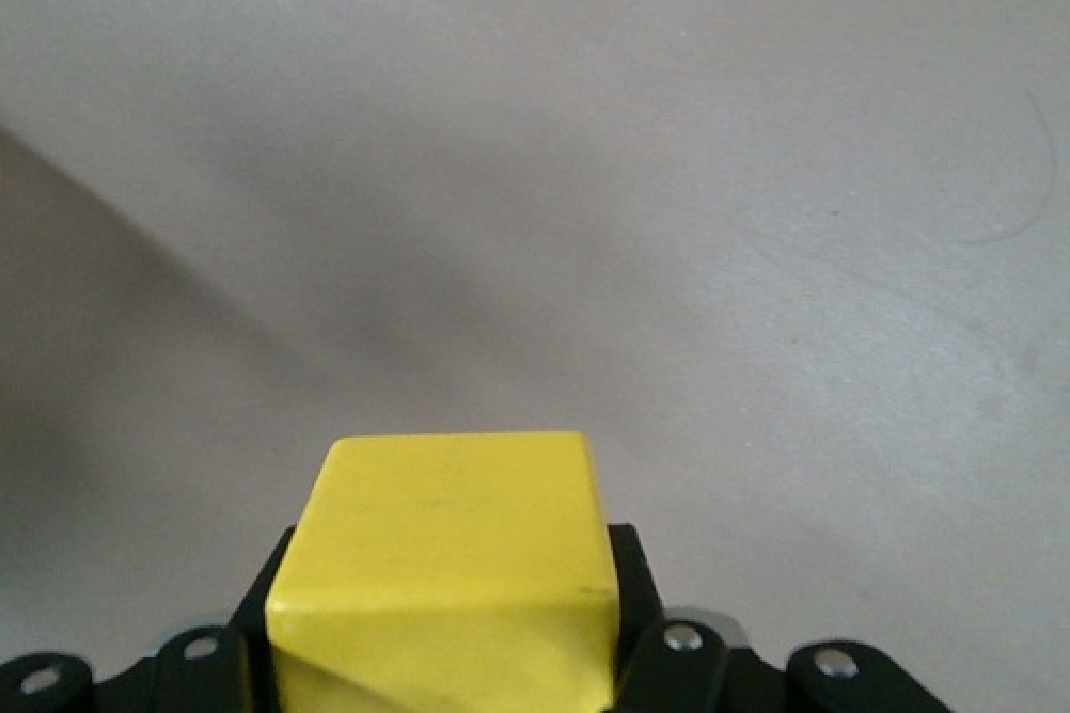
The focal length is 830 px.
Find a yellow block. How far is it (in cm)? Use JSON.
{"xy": [447, 596], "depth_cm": 11.2}
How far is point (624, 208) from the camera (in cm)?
30.2
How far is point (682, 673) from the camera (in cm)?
10.6
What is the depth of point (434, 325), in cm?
31.2
